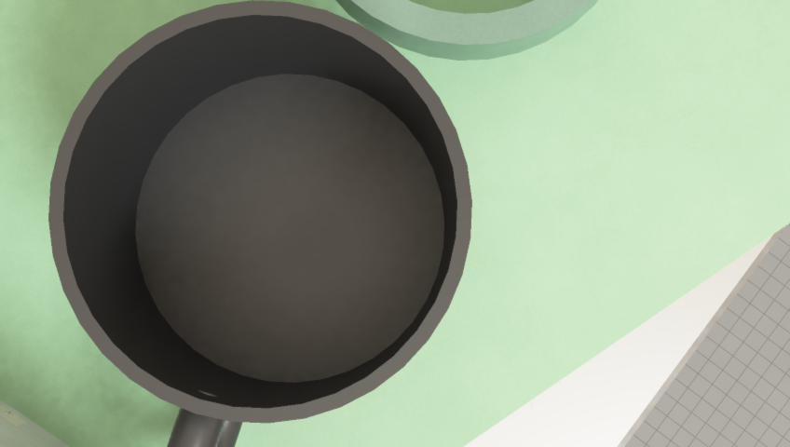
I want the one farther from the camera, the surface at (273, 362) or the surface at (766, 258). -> The surface at (766, 258)
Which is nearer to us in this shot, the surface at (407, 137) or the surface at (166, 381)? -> The surface at (166, 381)
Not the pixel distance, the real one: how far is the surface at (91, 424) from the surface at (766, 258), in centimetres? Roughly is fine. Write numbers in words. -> Seventy-four centimetres
